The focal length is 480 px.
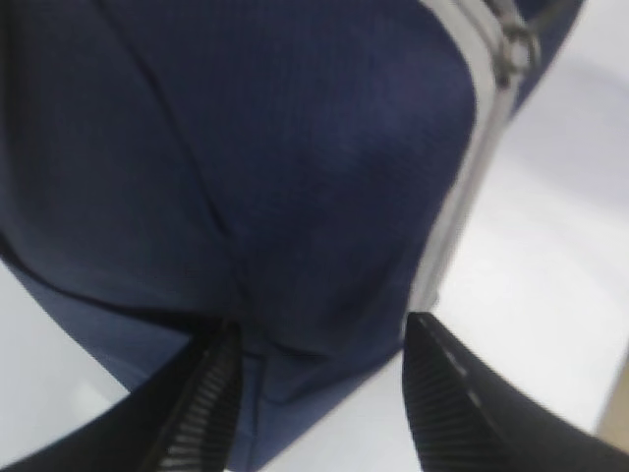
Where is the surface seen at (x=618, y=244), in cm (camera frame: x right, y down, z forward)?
(21.3, 1.7, 34.2)

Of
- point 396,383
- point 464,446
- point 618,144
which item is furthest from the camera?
point 618,144

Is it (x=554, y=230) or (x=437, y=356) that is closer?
(x=437, y=356)

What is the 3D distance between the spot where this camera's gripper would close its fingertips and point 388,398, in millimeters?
160

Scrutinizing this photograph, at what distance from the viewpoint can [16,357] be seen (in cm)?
24.0

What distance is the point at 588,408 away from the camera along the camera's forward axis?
11.14 inches

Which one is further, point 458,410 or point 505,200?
point 505,200

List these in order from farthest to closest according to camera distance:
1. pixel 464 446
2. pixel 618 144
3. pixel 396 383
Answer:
pixel 618 144, pixel 396 383, pixel 464 446

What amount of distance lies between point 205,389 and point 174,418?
0.01m

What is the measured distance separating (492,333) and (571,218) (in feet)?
0.38

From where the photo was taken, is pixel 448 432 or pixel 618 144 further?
pixel 618 144

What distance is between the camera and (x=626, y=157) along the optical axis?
385mm

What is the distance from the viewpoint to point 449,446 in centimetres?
8.6

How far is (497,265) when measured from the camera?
31.6 centimetres

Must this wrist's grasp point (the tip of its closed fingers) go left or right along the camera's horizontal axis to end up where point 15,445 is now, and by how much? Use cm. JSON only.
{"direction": "left", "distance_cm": 14.0}

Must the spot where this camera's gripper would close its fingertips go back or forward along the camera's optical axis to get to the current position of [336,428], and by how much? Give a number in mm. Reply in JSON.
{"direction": "forward", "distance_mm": 131}

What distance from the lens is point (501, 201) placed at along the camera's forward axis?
0.34 metres

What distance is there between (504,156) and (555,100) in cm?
8.5

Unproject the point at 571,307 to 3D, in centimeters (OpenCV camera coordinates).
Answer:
(16.4, 5.6, 31.2)

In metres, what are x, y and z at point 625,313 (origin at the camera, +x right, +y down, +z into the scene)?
(0.202, 0.061, 0.317)

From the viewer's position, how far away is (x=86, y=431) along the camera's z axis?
0.07m

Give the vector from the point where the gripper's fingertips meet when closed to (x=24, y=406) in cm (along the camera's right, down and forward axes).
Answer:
(-14.0, 5.3, 11.1)

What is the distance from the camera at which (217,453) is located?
0.318 ft

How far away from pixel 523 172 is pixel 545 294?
95mm

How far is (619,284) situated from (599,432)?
10.0 cm

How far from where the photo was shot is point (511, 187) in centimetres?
35.0

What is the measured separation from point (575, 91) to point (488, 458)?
1.374 feet
